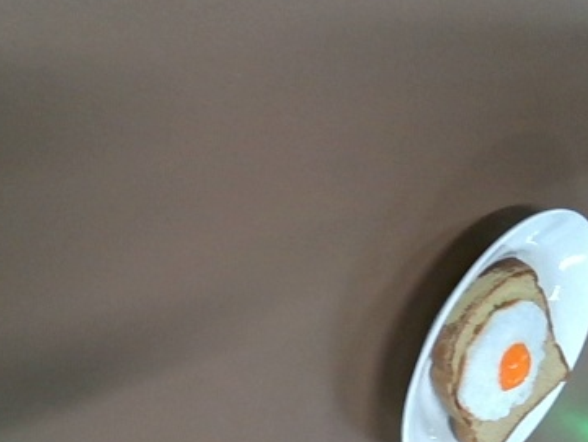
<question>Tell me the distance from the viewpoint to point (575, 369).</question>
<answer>61.3 cm or so.</answer>
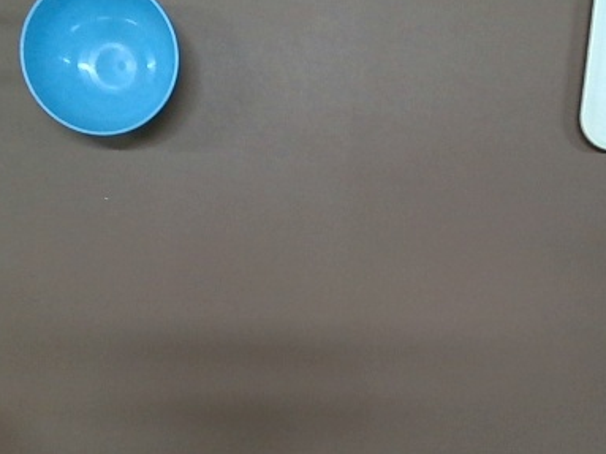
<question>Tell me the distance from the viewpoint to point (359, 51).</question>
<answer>59.1 cm or so.</answer>
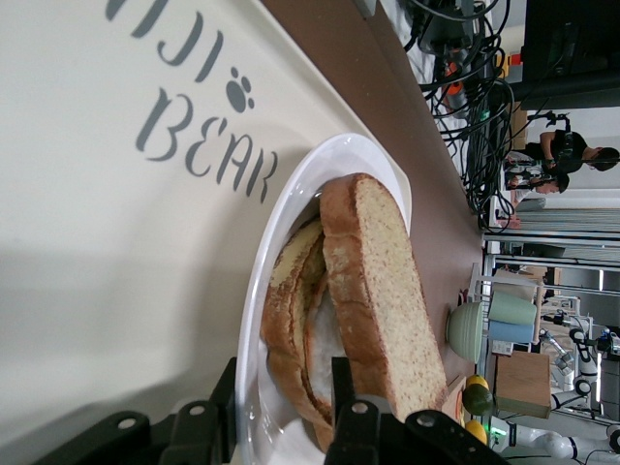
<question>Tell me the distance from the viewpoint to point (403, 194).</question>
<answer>38.9 cm or so.</answer>
